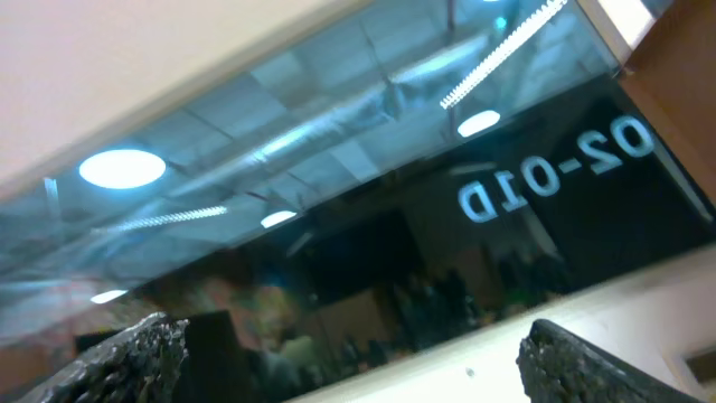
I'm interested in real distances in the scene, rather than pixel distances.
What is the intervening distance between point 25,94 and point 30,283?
598 mm

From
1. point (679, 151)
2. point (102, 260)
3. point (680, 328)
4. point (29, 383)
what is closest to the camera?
point (680, 328)

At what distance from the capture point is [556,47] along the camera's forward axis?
862mm

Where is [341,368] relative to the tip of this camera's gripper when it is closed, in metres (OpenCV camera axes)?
(-0.030, 0.353, 0.740)

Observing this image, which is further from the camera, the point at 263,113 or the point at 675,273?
the point at 263,113

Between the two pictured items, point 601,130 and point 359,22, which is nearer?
point 601,130

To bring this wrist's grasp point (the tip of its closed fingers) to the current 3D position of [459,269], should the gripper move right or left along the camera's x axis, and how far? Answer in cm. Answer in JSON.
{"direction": "right", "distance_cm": 23.3}

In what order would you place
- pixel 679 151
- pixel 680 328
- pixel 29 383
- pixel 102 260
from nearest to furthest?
pixel 680 328 → pixel 679 151 → pixel 29 383 → pixel 102 260

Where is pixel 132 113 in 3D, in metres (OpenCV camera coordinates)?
(-0.615, -0.241, 0.997)

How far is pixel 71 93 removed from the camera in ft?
3.400

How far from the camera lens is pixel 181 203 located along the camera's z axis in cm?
109.2

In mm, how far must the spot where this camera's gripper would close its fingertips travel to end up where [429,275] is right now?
762

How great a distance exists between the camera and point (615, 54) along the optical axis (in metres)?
0.800

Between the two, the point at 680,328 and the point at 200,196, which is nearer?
the point at 680,328

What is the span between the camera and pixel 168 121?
1052mm

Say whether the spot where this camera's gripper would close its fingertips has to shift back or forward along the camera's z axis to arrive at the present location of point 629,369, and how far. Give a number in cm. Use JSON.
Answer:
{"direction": "back", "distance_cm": 2.9}

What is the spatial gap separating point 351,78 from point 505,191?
20.76 inches

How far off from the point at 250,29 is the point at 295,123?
0.271 m

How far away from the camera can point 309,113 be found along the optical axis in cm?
105.0

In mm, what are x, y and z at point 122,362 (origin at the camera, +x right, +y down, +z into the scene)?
(-46, 32, 72)

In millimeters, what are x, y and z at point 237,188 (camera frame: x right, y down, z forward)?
(-338, -34, 1050)

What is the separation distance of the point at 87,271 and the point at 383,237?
3.103ft

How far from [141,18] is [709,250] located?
1450 mm

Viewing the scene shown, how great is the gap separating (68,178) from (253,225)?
2.217 feet

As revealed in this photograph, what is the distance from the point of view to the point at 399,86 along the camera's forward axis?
972 millimetres

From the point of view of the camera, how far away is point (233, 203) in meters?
1.039

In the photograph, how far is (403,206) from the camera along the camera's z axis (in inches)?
34.63
